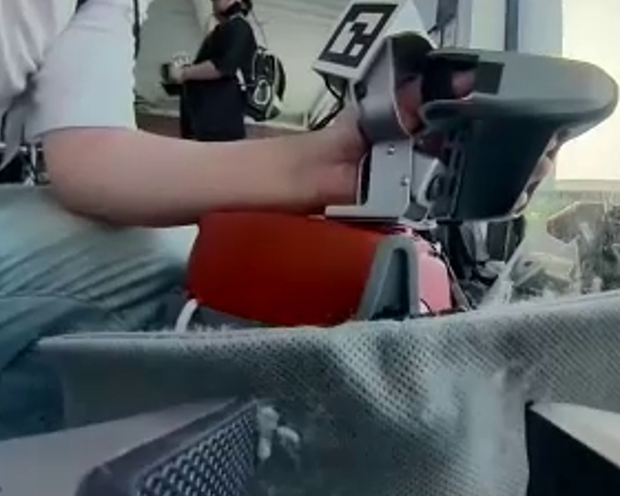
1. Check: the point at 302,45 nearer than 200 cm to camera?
no
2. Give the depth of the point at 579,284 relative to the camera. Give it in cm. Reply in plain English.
The point at 579,284 lies at roughly 109.2 cm from the camera.
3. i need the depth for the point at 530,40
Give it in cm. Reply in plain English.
Relative to the camera, the point at 530,40 sits at a depth of 141.5 cm.
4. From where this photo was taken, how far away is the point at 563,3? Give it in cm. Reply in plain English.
Measured from the camera, the point at 563,3 is 115.9 cm away.
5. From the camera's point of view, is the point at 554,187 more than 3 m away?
no
